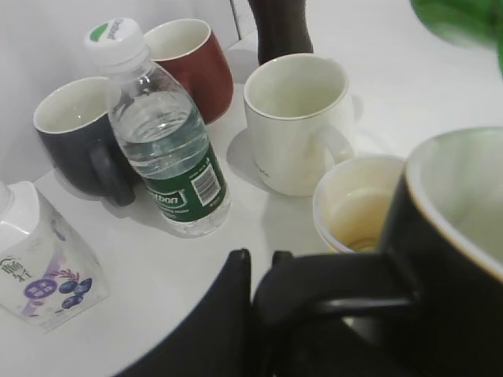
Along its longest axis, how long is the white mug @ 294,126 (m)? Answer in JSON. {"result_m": 0.117}
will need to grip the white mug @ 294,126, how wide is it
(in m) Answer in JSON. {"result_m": 0.080}
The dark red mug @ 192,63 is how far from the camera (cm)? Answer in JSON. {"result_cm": 36.3}
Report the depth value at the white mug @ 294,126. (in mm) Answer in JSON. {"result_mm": 271}
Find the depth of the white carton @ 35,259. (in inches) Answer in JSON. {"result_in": 9.6}
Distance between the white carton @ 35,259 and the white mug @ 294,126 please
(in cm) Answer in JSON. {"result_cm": 18.9}
